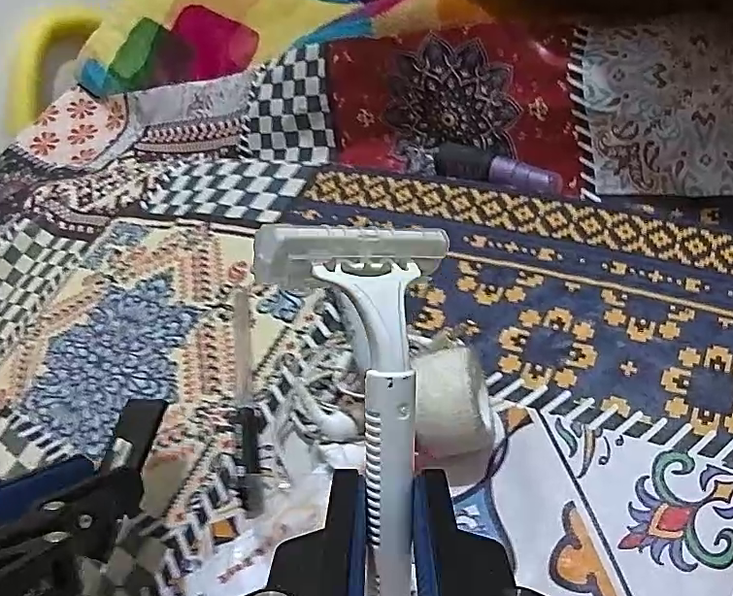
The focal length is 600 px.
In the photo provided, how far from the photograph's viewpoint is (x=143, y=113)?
2.169 feet

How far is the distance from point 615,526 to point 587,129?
0.807 feet

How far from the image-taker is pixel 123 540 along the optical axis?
24.1 centimetres

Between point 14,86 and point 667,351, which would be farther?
point 14,86

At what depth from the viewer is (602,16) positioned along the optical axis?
32.6 centimetres

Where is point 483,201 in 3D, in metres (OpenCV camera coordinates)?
(0.062, -0.052, 0.312)

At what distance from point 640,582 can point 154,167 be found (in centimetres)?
46.1

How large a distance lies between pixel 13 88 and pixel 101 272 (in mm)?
1047

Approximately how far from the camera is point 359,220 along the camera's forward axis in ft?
1.09

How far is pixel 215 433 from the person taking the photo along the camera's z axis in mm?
266

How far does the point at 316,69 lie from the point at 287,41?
0.452 feet

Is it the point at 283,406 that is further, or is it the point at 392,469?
the point at 283,406

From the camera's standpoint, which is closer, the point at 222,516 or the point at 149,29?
the point at 222,516

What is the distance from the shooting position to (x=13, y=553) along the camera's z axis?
0.443 feet

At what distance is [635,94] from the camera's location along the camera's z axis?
1.023ft

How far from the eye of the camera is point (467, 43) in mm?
383

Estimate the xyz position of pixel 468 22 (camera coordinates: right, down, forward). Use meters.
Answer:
(0.069, -0.190, 0.378)
